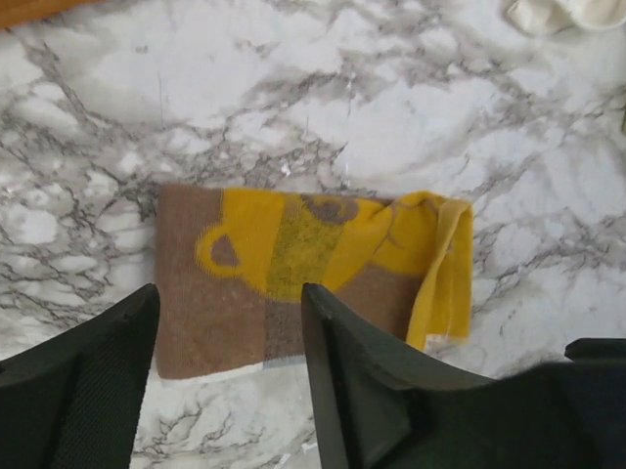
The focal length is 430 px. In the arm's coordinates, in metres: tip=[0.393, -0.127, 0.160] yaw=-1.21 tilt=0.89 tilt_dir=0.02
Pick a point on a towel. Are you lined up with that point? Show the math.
Towel: pixel (250, 241)
Where the gripper would land, going straight down: (158, 258)
Error right in the image ≈ 0.059 m
Error up in the image ≈ 0.010 m
Image right, in the arm's axes = (cos(yaw), sin(yaw)) = (cos(-1.21), sin(-1.21)) = (0.353, -0.936)
Image up, in the arm's axes = (-sin(yaw), cos(yaw)) = (0.936, 0.353)
Move = error right × image right + error up × image up = 0.059 × (0.353, -0.936) + 0.010 × (0.936, 0.353) = (0.030, -0.052) m
Goal = tip + move = (0.393, -0.127) + (0.030, -0.052) = (0.423, -0.179) m
Length of the move = √(0.030² + (-0.052)²) = 0.060 m
Lined up (within 0.02 m)? 0.060 ≥ 0.02, so no
